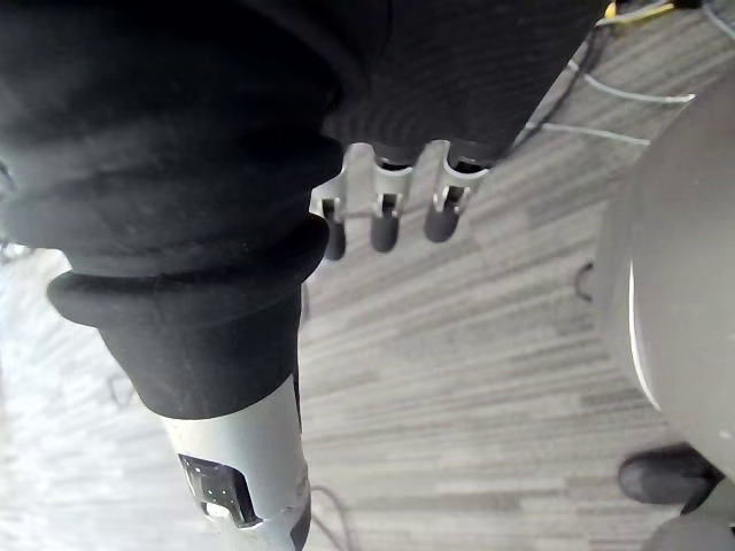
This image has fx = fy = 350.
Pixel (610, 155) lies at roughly 51.0 centimeters from the camera.
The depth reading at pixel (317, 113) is 6.0 centimeters.
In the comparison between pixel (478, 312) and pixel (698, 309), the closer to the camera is pixel (698, 309).
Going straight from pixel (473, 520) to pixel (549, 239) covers 52.7 centimeters.
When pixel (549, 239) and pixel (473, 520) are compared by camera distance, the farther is pixel (473, 520).
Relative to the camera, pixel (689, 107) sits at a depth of 11.4 centimeters.
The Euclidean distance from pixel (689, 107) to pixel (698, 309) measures 6.8 centimeters.
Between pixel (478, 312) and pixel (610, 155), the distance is 30.7 centimeters.
